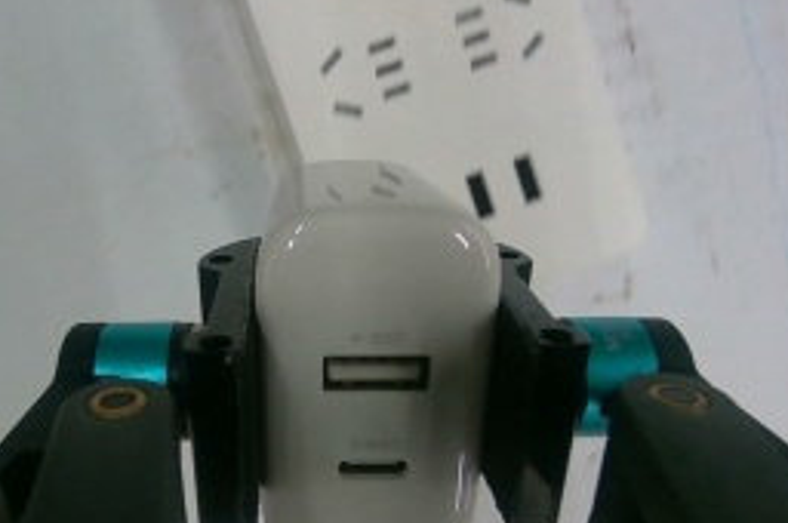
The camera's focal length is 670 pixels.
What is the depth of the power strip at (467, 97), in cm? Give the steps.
Actual size ≈ 8.8 cm
Opposite edges: (289, 153), (595, 58)
Size in the image = √((595 - 289)² + (153 - 58)²) = 320 px
Distance from the camera = focal length × actual size / size in the image = 670 × 8.8 / 320 = 18.4 cm
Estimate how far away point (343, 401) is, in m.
0.096
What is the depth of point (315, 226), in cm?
8.8
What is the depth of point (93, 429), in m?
0.070
